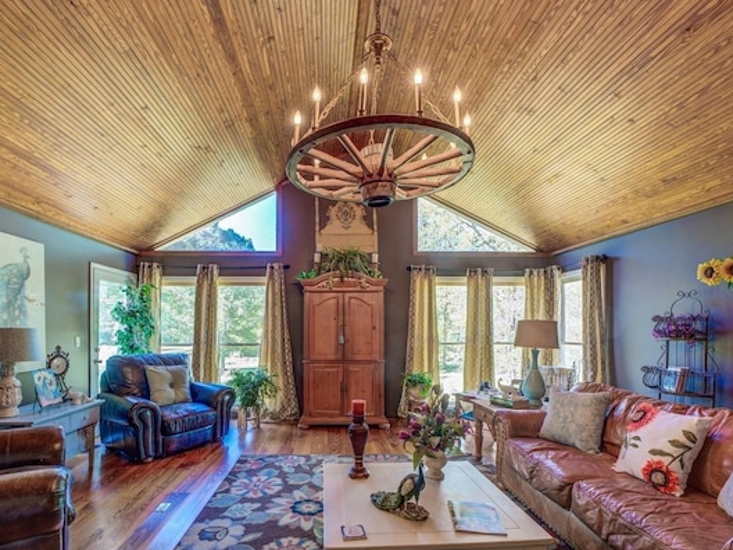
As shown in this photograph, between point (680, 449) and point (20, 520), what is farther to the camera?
point (680, 449)

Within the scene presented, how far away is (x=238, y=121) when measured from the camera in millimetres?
4140

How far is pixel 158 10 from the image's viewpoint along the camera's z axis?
2538mm

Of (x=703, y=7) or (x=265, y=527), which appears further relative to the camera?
(x=265, y=527)

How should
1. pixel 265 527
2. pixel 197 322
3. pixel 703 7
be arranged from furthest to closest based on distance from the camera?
1. pixel 197 322
2. pixel 265 527
3. pixel 703 7

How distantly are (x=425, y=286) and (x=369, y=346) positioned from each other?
1.22m

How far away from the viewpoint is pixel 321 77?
3795 mm

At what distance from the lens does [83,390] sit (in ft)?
15.2

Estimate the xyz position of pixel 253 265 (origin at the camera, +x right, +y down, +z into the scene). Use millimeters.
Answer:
(-1612, -128, 6082)

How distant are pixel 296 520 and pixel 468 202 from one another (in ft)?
14.7

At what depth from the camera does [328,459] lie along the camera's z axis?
4.26 metres

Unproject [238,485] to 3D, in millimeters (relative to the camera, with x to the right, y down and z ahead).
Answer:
(-1070, 1740, 3562)

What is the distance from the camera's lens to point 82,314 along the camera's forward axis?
4.63m

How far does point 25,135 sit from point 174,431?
2887 mm

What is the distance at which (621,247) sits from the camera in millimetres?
4973

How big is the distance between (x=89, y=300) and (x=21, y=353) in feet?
5.94

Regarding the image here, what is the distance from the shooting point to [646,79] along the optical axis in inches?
115

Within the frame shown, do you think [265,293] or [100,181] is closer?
[100,181]

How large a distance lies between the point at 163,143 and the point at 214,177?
114 centimetres

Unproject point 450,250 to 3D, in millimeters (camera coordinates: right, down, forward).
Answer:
(1191, -351, 6375)

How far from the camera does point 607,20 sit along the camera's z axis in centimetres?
264

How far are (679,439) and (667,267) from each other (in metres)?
2.25

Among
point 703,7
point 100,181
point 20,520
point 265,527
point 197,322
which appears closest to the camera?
point 20,520
